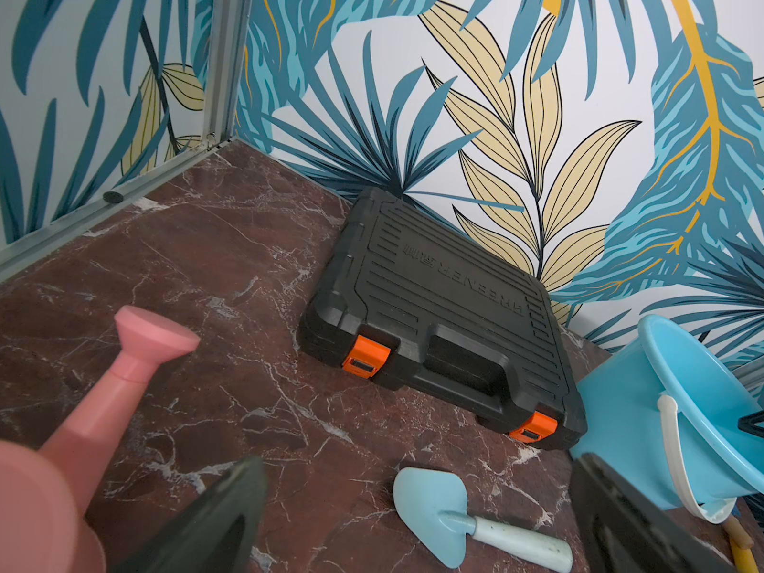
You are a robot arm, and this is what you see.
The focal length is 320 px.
To line the gripper up with the pink plastic watering can @ (84, 431), it needs to move 17 centimetres to the left.
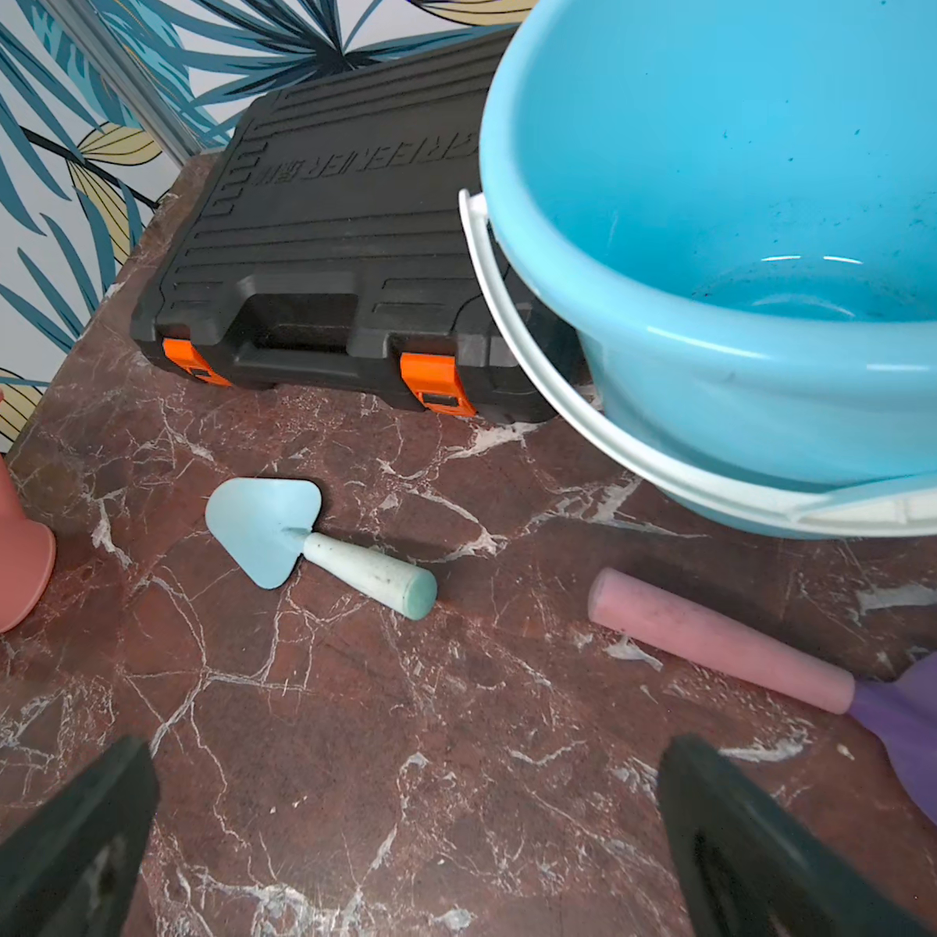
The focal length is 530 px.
To line the gripper up with the pink handle @ (725, 643), it needs to move 14 centimetres to the right.
